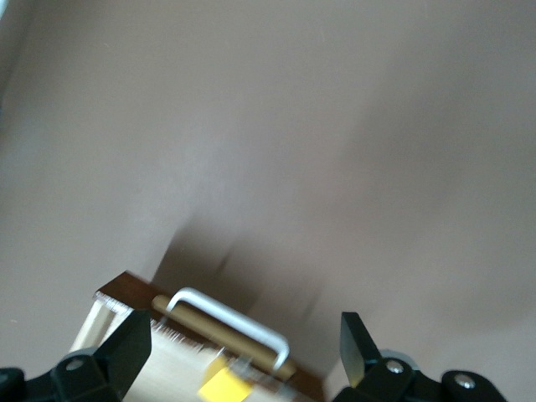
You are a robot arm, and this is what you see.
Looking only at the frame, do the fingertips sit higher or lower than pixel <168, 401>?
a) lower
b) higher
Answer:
b
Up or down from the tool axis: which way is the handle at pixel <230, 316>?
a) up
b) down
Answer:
b
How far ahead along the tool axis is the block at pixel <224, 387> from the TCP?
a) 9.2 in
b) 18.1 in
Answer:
a
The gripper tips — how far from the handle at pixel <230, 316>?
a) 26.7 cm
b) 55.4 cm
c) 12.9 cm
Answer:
a
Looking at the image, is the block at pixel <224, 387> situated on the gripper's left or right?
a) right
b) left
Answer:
b
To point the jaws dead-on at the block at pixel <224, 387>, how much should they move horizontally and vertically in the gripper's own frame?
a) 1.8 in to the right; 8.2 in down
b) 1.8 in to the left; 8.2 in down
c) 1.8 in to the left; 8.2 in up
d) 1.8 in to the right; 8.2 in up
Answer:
b
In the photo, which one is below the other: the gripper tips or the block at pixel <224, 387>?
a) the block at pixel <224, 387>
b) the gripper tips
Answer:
a
